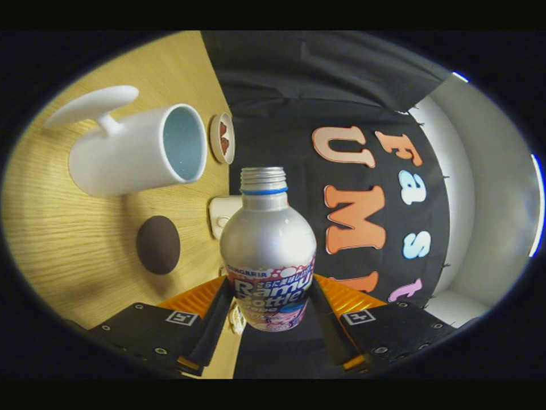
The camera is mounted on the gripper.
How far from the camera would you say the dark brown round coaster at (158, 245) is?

The camera is 220 mm from the dark brown round coaster at (158, 245).

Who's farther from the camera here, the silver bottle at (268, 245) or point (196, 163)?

Point (196, 163).

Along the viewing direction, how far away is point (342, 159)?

699 mm.

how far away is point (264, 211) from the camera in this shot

109 mm, roughly.

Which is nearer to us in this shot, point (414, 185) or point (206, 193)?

I'd say point (206, 193).

